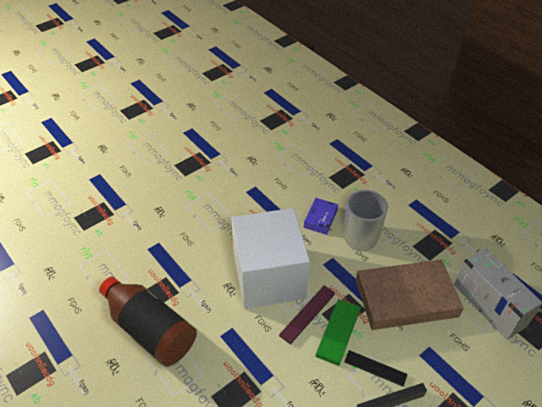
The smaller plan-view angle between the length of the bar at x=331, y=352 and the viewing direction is 23 deg.
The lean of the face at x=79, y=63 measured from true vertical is 90 deg.
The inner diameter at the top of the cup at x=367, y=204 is 55 mm.
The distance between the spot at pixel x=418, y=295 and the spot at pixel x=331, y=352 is 152 mm.
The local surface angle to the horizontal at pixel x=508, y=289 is 0 deg.
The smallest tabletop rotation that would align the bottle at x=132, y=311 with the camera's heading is 50 deg.
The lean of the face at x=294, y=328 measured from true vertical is 90 deg.
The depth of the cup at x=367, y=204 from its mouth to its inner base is 75 mm.
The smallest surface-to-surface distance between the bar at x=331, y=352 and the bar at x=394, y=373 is 4 mm.
